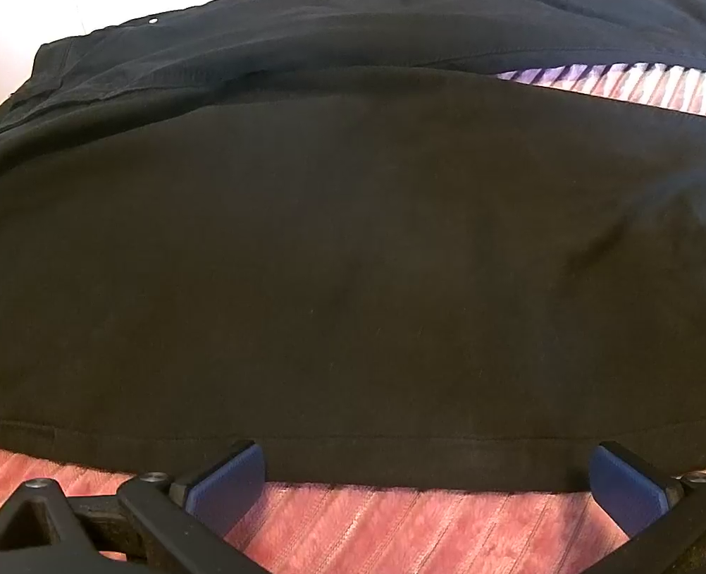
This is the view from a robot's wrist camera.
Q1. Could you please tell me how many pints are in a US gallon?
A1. There are eight pints in a US gallon.

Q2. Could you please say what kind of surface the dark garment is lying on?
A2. A plush, ribbed pink fabric.

Q3. From the camera's point of view, how much farther is the spot at pixel (597, 364) than the pink ribbed bedspread near (419, 529)?
A3. 2.2 centimeters behind.

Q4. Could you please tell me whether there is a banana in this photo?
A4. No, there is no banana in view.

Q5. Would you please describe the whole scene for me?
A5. A dark garment, which looks like a pair of black pants, is spread out and fills most of the view. It lies on a plush, ribbed pink fabric, and a pale area shows at the top left. Two black gripper fingers with blue pads reach in from the bottom edge.

